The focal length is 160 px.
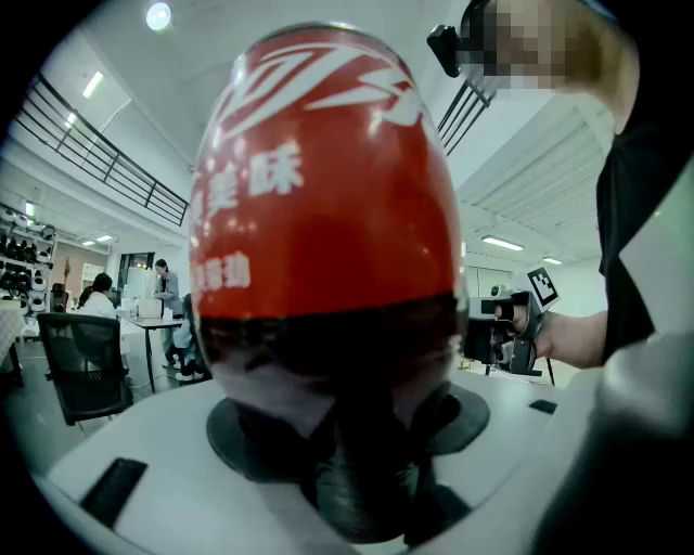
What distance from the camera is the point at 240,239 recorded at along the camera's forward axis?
6.8 cm

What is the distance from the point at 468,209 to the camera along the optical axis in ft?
6.595

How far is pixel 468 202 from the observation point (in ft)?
6.287

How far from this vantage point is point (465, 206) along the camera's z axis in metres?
1.998

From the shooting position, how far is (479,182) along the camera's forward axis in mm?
1297

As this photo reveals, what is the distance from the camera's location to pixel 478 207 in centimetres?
200.3

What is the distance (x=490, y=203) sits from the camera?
177.1cm

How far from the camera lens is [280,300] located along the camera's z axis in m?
0.066

